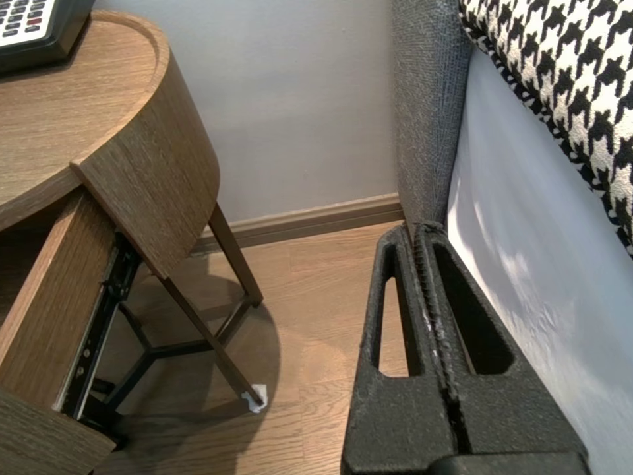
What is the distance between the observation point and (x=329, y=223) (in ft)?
3.621

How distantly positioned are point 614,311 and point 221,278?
0.954 metres

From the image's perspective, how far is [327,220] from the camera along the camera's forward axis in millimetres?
1095

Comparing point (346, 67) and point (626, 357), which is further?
point (346, 67)

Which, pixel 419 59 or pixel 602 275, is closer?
pixel 602 275

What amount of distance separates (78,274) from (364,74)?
0.542 meters

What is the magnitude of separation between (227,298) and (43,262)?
0.724m

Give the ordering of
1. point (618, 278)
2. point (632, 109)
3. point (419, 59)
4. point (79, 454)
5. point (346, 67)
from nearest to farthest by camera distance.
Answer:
point (632, 109)
point (618, 278)
point (79, 454)
point (419, 59)
point (346, 67)

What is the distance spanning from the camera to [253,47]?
66.4cm

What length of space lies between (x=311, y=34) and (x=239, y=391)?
64.2cm

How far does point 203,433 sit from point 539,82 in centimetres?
84.6

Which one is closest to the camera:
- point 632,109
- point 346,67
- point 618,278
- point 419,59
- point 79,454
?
point 632,109

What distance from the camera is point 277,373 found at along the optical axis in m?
0.881

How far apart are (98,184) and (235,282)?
0.744m

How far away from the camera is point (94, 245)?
0.374 metres

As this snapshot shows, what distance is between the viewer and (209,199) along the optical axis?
0.477 metres

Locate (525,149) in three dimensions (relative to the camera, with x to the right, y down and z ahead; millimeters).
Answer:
(144, -60, 282)

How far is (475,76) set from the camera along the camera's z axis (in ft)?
1.158

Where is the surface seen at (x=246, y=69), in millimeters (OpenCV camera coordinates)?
(-113, -273, 700)

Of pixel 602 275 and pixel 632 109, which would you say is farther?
pixel 602 275

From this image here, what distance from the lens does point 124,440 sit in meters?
0.840

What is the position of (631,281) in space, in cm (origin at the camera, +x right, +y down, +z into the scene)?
(16.8, 2.3, 21.4)

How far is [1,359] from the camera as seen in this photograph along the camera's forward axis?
26.9cm
